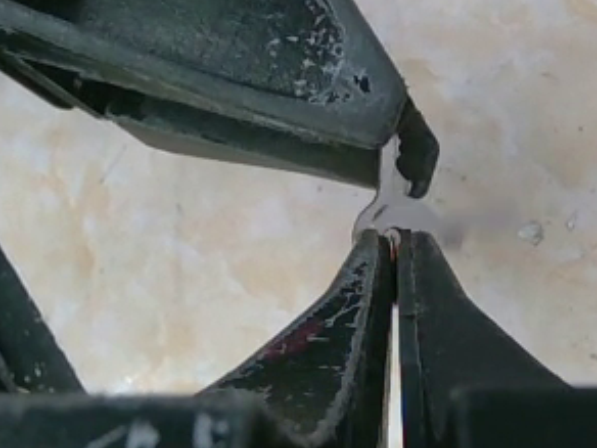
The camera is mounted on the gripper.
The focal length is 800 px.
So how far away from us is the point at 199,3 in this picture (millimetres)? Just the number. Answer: 146
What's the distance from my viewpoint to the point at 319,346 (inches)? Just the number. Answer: 3.7
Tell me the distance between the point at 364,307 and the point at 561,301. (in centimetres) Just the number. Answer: 18.4
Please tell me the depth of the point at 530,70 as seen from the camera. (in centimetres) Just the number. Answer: 29.5
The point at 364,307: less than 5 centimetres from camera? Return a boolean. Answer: False
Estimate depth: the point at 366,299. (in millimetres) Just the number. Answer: 107
